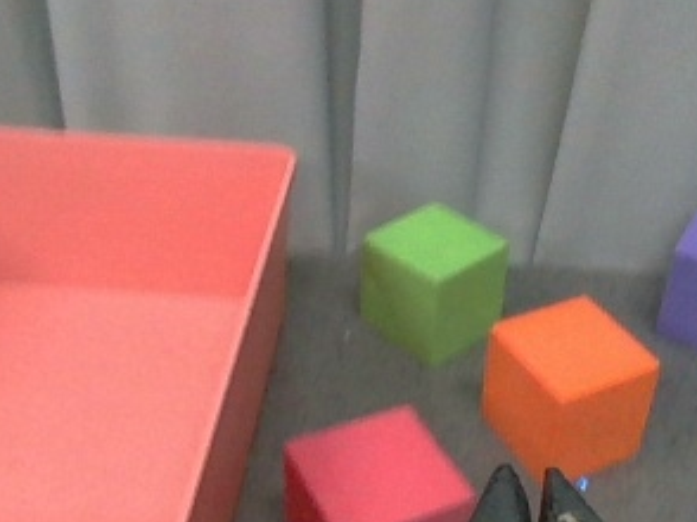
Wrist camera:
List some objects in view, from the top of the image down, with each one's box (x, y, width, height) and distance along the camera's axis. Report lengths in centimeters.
green cube: [360, 204, 147, 161], 52.6 cm
orange cube: [481, 297, 178, 180], 45.0 cm

